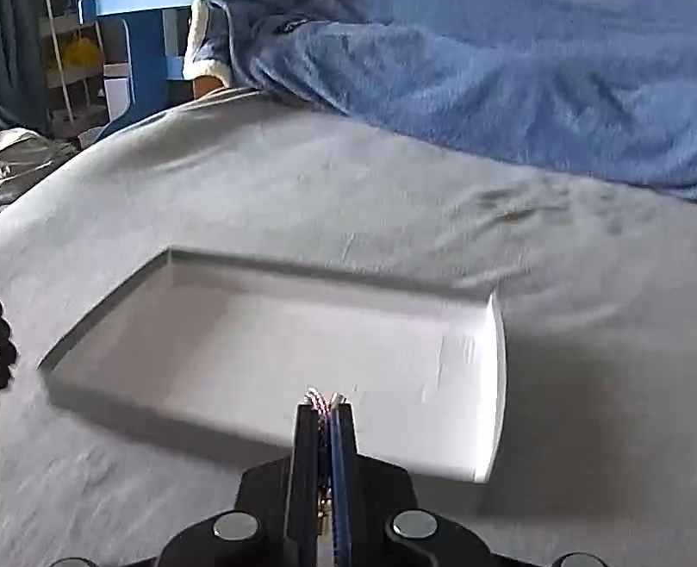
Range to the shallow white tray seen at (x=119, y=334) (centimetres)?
39.2 centimetres
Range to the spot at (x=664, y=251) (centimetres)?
56.8 centimetres
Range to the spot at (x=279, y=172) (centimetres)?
72.5 centimetres
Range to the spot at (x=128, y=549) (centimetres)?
24.1 centimetres
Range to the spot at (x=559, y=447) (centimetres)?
31.5 centimetres
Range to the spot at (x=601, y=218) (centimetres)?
63.7 centimetres
